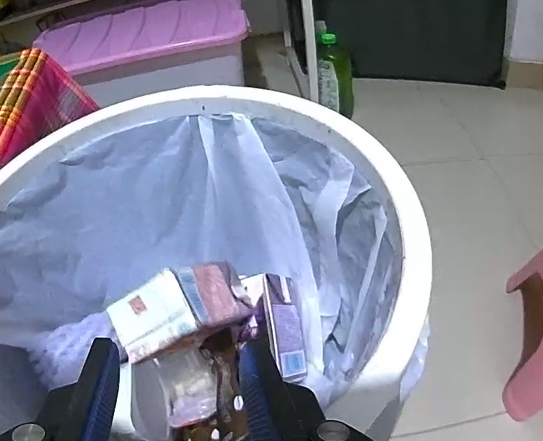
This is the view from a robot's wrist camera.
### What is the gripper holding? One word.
Nothing

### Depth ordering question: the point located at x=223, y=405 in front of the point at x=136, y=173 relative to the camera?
Yes

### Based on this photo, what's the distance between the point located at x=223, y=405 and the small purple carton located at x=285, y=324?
approx 66 mm

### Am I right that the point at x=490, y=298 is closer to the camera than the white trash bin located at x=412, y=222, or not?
No

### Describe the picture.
A black gripper reaches into a lined white trash bin containing small cartons and other rubbish, with a tiled floor, a green bottle and a purple-lidded storage box behind it.

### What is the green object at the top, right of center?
a green bottle

